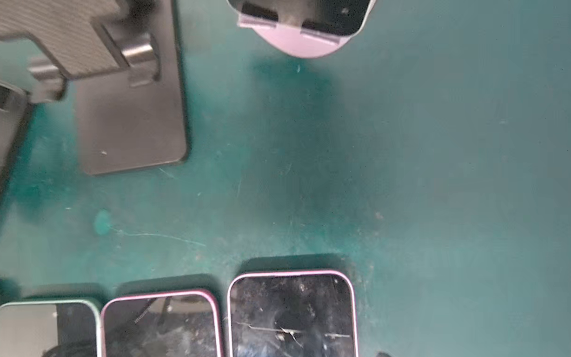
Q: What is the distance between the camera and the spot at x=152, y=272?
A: 18.7 cm
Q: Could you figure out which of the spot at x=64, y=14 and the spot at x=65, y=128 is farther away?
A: the spot at x=65, y=128
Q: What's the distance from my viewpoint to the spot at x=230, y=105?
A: 19.7 cm
